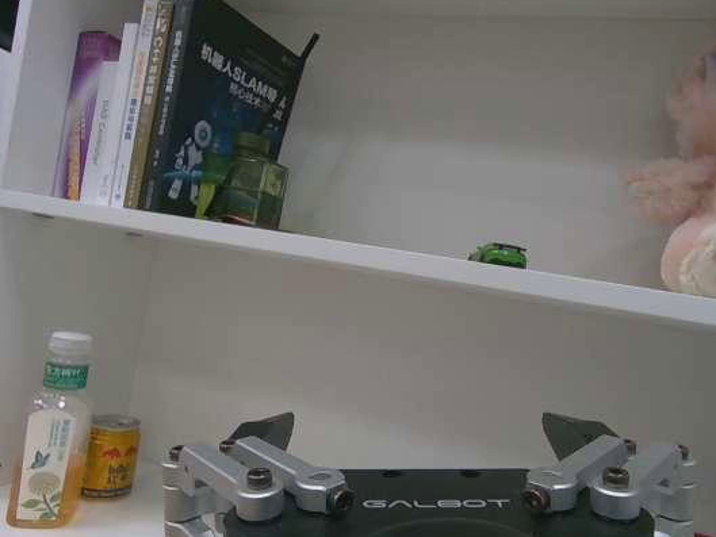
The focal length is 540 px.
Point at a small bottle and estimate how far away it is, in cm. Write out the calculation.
Location: (48, 475)
Edges: (39, 526), (75, 332)
Size in the image = sqrt((75 - 39)**2 + (526 - 332)**2) = 197 px
True size ~ 20.5 cm
Depth = focal length * true size / size in the image = 540 * 20.5 / 197 = 56.2 cm
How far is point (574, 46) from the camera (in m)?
0.63
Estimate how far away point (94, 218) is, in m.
0.53
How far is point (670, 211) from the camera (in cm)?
47.3
